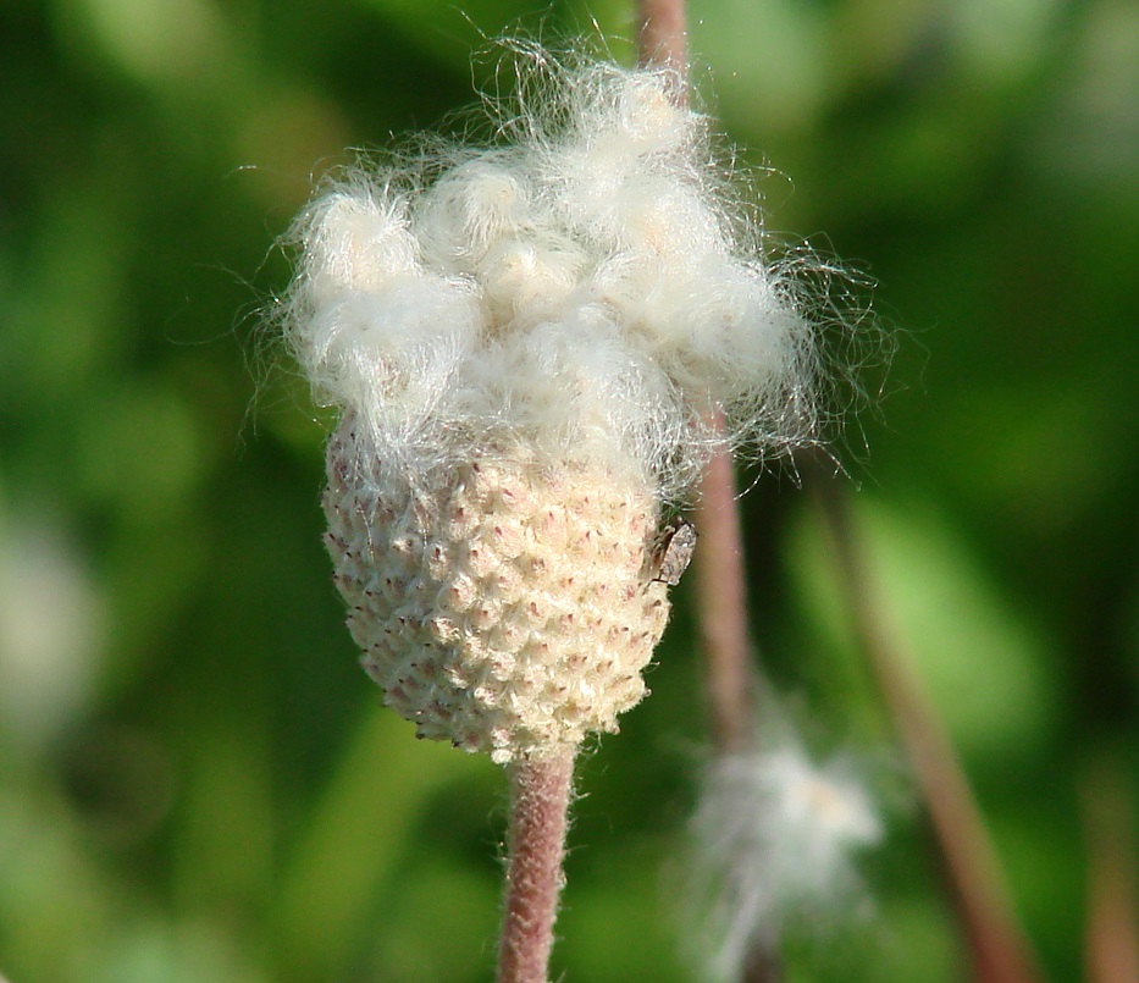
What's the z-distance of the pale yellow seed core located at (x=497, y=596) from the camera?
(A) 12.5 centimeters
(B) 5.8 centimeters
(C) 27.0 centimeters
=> B
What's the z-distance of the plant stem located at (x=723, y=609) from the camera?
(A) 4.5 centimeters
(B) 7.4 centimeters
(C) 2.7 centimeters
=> B
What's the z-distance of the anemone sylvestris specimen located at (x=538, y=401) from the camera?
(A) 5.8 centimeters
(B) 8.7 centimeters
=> A
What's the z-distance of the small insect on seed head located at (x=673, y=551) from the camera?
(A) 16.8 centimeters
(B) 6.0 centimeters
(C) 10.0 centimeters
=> B
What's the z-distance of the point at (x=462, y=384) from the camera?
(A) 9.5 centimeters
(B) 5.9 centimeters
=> B
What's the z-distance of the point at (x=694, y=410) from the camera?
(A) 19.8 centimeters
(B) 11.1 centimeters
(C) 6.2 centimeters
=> C
